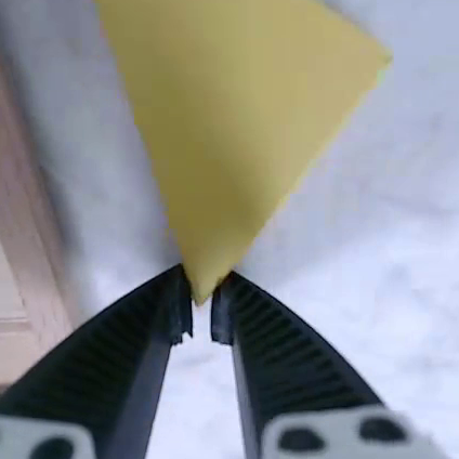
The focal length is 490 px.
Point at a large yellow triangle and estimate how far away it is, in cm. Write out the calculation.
Position in the image: (245, 73)
Edges: (139, 127), (380, 46)
Size in pixels = √((380 − 139)² + (127 − 46)²) = 254 px
Actual size ≈ 5.1 cm
Depth = focal length × actual size ÷ size in pixels = 490 × 5.1 ÷ 254 = 9.8 cm
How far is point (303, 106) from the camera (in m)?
0.101
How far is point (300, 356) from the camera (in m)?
0.095
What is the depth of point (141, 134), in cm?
10.6
